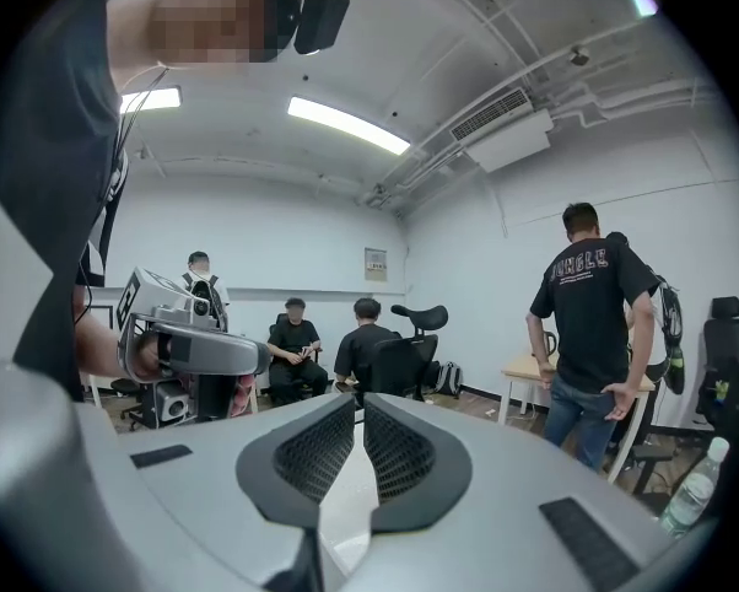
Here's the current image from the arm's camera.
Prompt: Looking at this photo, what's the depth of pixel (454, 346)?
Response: ~2649 mm

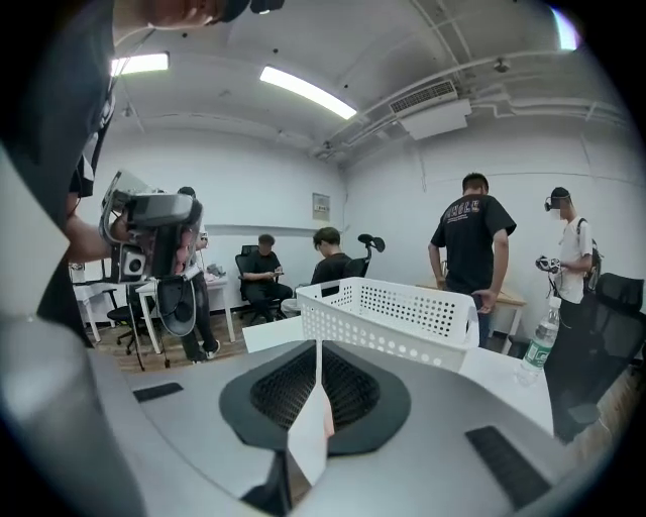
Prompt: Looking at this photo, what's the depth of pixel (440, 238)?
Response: ~921 mm

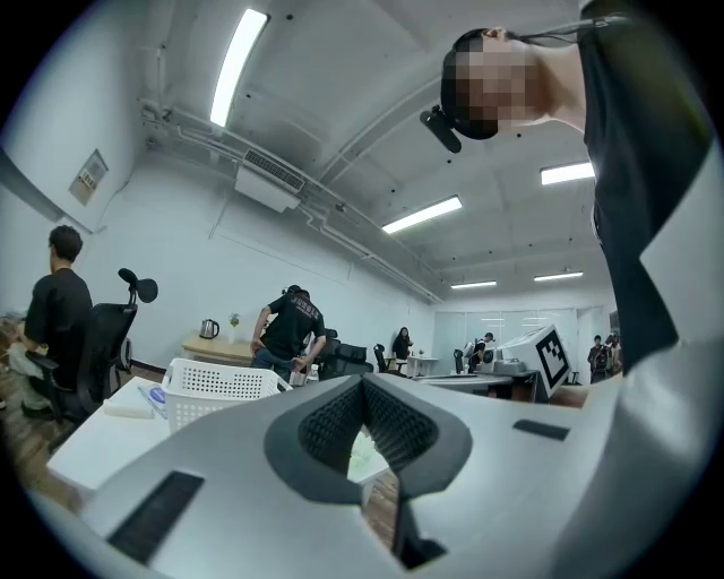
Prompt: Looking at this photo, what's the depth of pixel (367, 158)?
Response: ~2275 mm

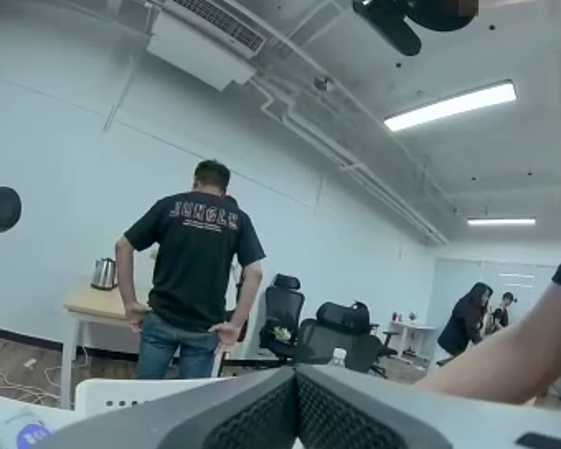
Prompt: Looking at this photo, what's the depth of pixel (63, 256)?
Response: ~1829 mm

